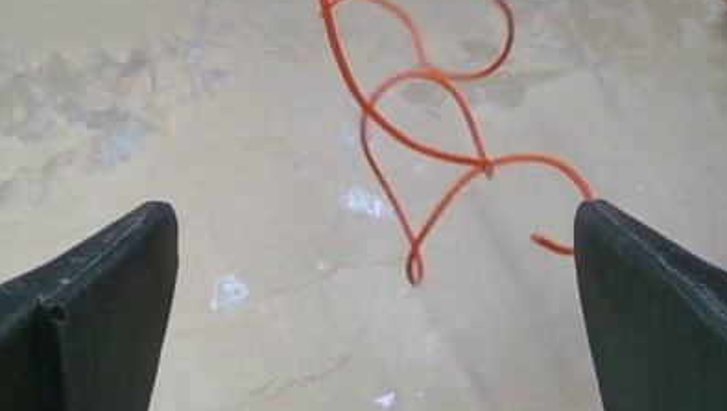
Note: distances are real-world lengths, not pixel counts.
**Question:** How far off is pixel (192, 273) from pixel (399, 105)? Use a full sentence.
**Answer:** Between pixel (399, 105) and pixel (192, 273), the distance is 0.122 m.

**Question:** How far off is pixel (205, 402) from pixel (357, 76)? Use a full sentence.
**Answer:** Between pixel (357, 76) and pixel (205, 402), the distance is 0.168 m.

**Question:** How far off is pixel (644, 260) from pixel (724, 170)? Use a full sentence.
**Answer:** Between pixel (724, 170) and pixel (644, 260), the distance is 0.240 m.

